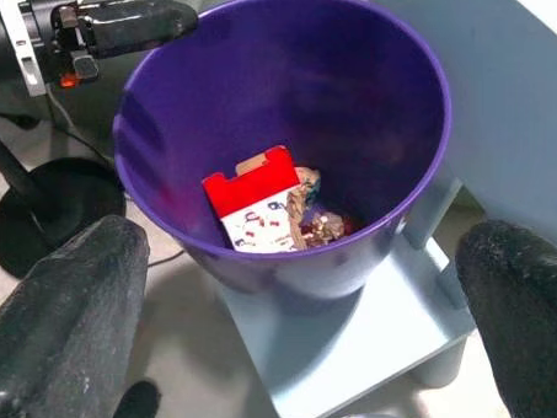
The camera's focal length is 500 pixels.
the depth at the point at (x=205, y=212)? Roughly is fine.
61 centimeters

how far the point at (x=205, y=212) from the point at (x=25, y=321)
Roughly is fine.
55 centimeters

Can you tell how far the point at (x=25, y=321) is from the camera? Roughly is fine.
6 centimeters

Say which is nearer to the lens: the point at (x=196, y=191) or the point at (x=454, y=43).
the point at (x=454, y=43)

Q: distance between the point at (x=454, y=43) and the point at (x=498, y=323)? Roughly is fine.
41 centimeters

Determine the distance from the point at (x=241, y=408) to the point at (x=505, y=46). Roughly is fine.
70 centimeters

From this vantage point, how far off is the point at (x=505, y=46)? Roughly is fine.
39 centimeters

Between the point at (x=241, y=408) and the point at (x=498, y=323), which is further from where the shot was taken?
the point at (x=241, y=408)

